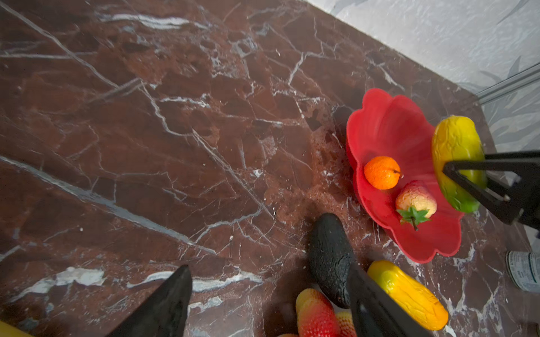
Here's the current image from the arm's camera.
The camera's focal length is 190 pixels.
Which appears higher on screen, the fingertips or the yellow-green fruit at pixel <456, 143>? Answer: The yellow-green fruit at pixel <456, 143> is higher in the frame.
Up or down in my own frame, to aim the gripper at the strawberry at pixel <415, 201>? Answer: To aim directly at the strawberry at pixel <415, 201>, the end effector must shift, in its own frame, down.
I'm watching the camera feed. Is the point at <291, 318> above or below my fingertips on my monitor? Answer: The point at <291, 318> appears below the fingertips in the image.
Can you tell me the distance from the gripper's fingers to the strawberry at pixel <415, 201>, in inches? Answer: 11.5 in.
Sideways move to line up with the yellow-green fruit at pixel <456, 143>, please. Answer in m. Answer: Close to 0.240 m to the right.
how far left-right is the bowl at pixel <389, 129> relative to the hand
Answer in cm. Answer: Roughly 22.8 cm to the right for the bowl at pixel <389, 129>.
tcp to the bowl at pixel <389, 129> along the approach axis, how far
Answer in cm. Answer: Still 28.1 cm.
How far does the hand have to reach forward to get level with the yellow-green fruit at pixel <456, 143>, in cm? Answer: 16.3 cm or so.
